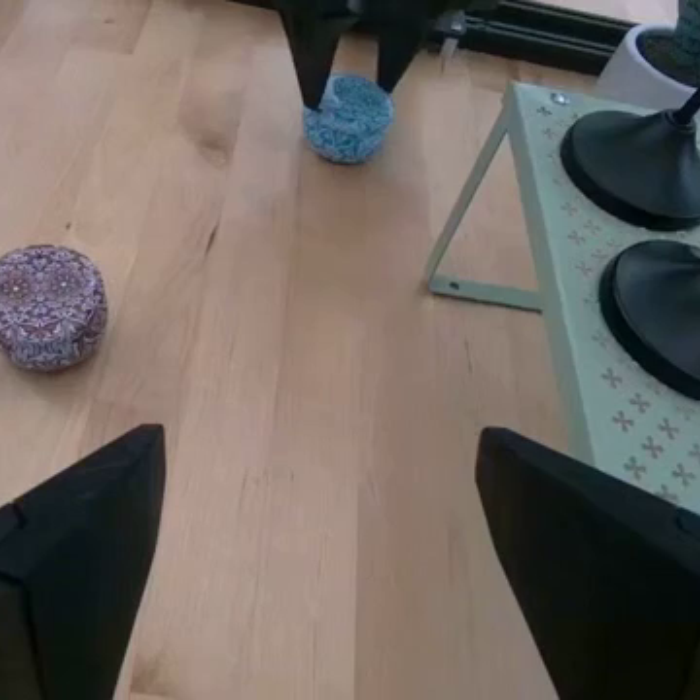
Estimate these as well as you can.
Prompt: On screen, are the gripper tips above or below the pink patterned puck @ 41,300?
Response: Below.

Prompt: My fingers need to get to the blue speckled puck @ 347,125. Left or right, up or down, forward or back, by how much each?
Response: 4.1 cm to the right, 4.5 cm up and 35.7 cm forward.

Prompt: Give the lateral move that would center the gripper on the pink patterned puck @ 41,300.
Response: 12.0 cm to the left.

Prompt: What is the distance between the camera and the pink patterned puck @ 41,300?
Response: 30.2 cm.

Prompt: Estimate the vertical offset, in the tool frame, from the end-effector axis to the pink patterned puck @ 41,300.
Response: 3.0 cm down.

